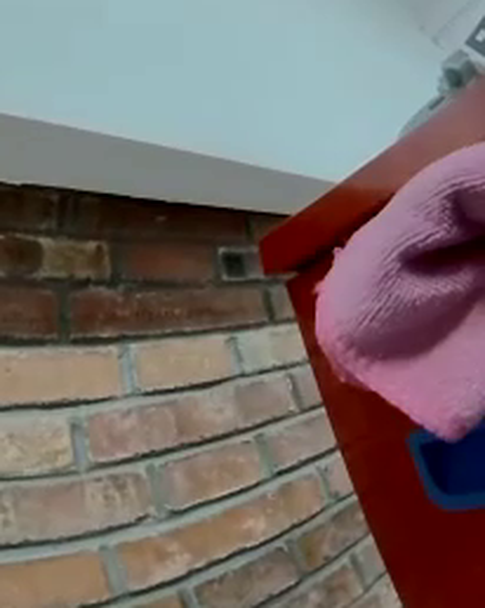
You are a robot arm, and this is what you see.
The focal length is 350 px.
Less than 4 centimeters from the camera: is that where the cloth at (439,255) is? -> Nope
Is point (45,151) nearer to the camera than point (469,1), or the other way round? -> Point (45,151)
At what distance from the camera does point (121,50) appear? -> Roughly 31.4 centimeters
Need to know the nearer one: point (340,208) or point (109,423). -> Point (340,208)
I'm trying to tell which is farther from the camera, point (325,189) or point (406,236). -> Point (325,189)
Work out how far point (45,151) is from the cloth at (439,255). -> Roughly 32.9 centimeters
